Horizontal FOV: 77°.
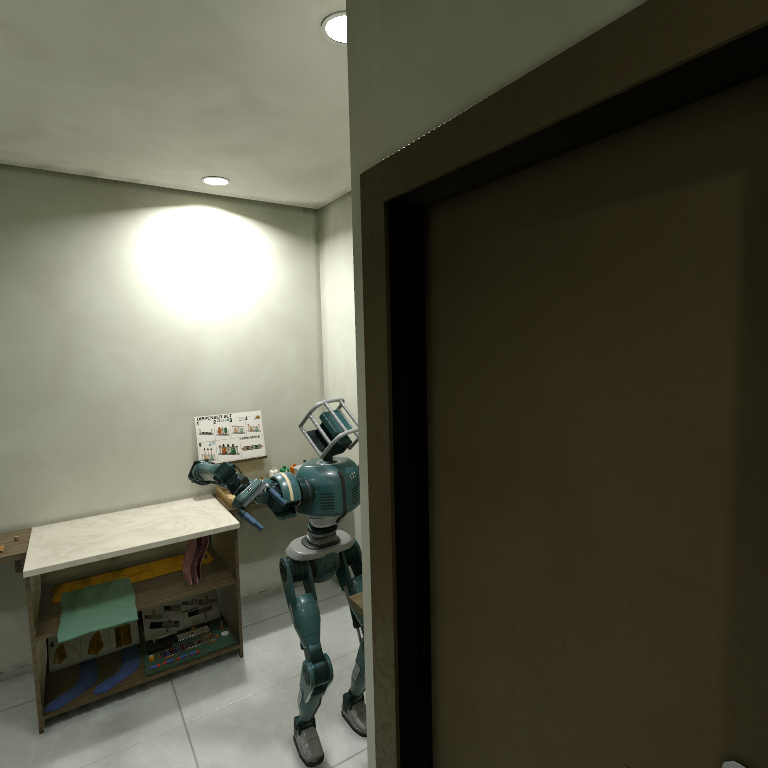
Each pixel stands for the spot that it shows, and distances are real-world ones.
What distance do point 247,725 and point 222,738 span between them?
11.6 centimetres

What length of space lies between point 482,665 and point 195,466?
1.220 meters

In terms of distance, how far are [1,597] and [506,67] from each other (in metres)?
3.279

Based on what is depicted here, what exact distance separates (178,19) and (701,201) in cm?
151.7

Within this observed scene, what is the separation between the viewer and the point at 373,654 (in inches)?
46.81

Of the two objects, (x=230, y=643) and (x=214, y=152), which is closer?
(x=214, y=152)

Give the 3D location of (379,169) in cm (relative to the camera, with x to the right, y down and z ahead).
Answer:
(-1.0, -45.8, 102.4)

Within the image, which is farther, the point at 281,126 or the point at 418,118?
the point at 281,126

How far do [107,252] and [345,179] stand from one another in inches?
55.62

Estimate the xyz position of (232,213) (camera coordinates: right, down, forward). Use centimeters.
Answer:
(-97.1, -109.2, 307.1)

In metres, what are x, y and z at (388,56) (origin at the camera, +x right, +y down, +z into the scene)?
(0.009, -0.672, 0.984)

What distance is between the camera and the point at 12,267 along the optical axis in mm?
2481

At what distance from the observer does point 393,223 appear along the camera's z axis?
1.037m

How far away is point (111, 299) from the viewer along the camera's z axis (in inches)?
107.56

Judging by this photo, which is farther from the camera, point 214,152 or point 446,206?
point 214,152

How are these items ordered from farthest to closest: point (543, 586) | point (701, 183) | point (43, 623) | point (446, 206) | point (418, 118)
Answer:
point (43, 623) → point (446, 206) → point (418, 118) → point (543, 586) → point (701, 183)

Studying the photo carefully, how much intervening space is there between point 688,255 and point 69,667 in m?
3.263

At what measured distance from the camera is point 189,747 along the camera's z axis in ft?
6.905

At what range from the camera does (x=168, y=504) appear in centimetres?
291.5

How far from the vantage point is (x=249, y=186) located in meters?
2.871

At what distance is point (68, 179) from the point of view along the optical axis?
8.493 ft

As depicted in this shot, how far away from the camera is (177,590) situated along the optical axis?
2.555 meters

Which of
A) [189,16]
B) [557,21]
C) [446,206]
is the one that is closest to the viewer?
[557,21]
